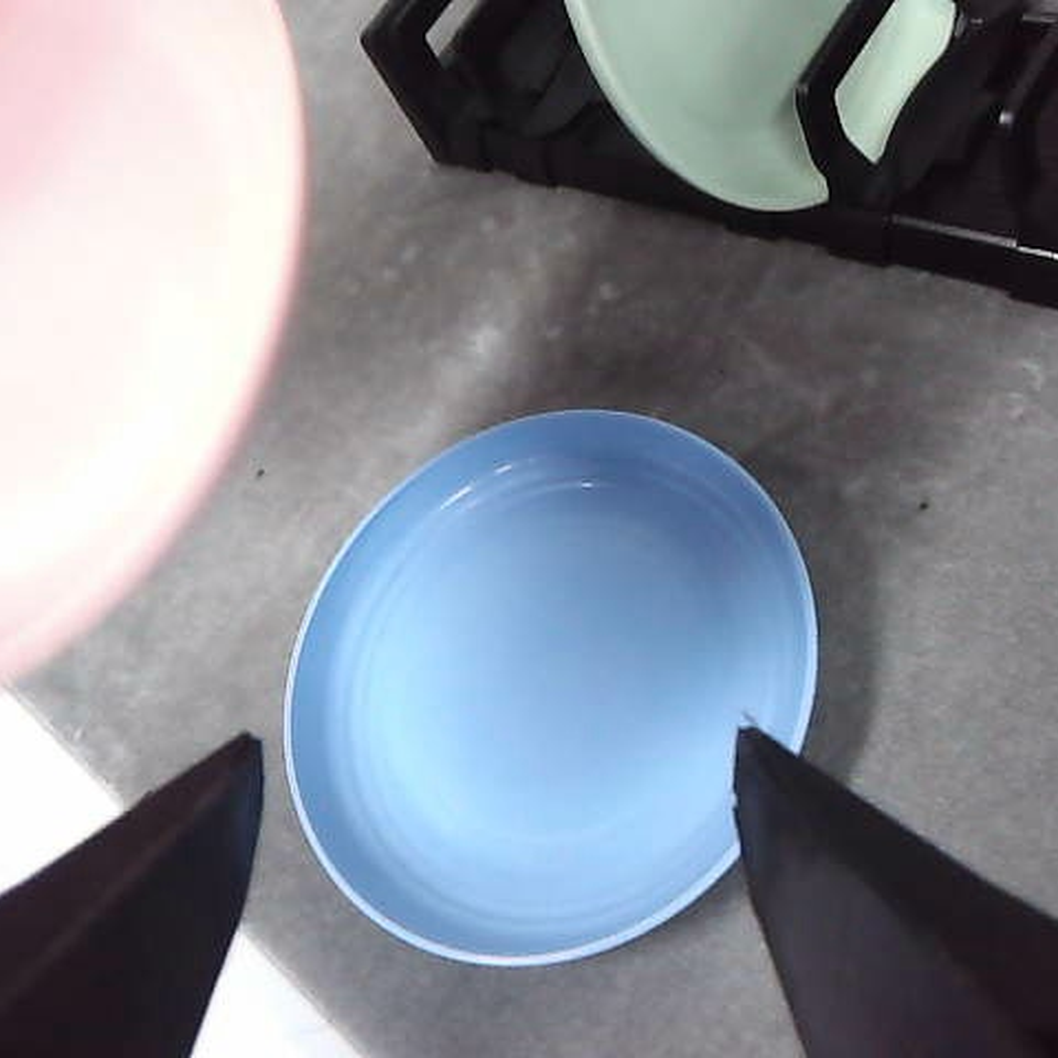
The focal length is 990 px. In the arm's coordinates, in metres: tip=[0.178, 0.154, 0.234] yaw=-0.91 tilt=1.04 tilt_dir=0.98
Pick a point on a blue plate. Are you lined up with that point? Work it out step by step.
Blue plate: at (543, 640)
Spot straight below the gripper: (843, 1010)
Offset right in the image ≈ -0.080 m
Offset up in the image ≈ 0.125 m
Image right, in the arm's axes = (cos(yaw), sin(yaw)) = (cos(-0.91), sin(-0.91)) = (0.614, -0.790)
Image up, in the arm's axes = (-sin(yaw), cos(yaw)) = (0.790, 0.614)
Move = offset right × image right + offset up × image up = -0.080 × (0.614, -0.790) + 0.125 × (0.790, 0.614) = (0.050, 0.140) m
Goal = tip + move = (0.178, 0.154) + (0.050, 0.140) = (0.228, 0.294) m
Length of the move = √(0.050² + 0.140²) = 0.149 m
Lined up (within 0.02 m)? 0.149 ≥ 0.02, so no
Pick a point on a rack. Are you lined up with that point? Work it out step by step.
Rack: at (1028, 175)
Spot straight below the gripper: (843, 1010)
Offset right in the image ≈ 0.111 m
Offset up in the image ≈ 0.229 m
Image right, in the arm's axes = (cos(yaw), sin(yaw)) = (cos(-0.91), sin(-0.91)) = (0.614, -0.790)
Image up, in the arm's axes = (-sin(yaw), cos(yaw)) = (0.790, 0.614)
Move = offset right × image right + offset up × image up = 0.111 × (0.614, -0.790) + 0.229 × (0.790, 0.614) = (0.249, 0.053) m
Goal = tip + move = (0.178, 0.154) + (0.249, 0.053) = (0.427, 0.207) m
Length of the move = √(0.249² + 0.053²) = 0.255 m
Lined up (within 0.02 m)? 0.255 ≥ 0.02, so no
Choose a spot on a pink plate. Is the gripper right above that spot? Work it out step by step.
Pink plate: at (42, 197)
Spot straight below the gripper: (843, 1010)
Offset right in the image ≈ -0.118 m
Offset up in the image ≈ 0.156 m
Image right, in the arm's axes = (cos(yaw), sin(yaw)) = (cos(-0.91), sin(-0.91)) = (0.614, -0.790)
Image up, in the arm's axes = (-sin(yaw), cos(yaw)) = (0.790, 0.614)
Move = offset right × image right + offset up × image up = -0.118 × (0.614, -0.790) + 0.156 × (0.790, 0.614) = (0.051, 0.189) m
Goal = tip + move = (0.178, 0.154) + (0.051, 0.189) = (0.229, 0.343) m
Length of the move = √(0.051² + 0.189²) = 0.196 m
Lined up (within 0.02 m)? 0.196 ≥ 0.02, so no
